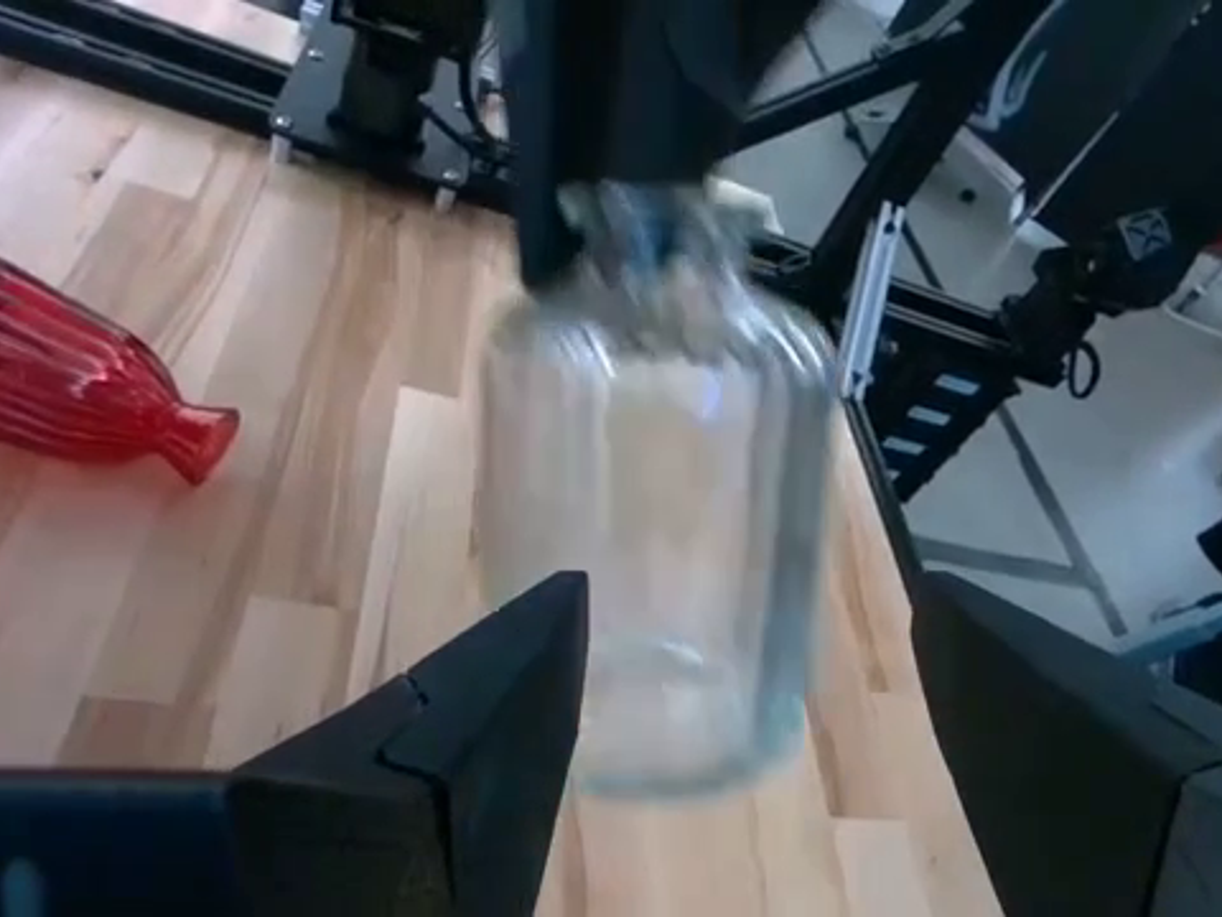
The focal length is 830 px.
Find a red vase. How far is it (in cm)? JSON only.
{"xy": [24, 370], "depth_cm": 31.9}
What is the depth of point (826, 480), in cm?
13.8
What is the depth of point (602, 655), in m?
0.132
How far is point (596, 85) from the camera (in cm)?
14.1
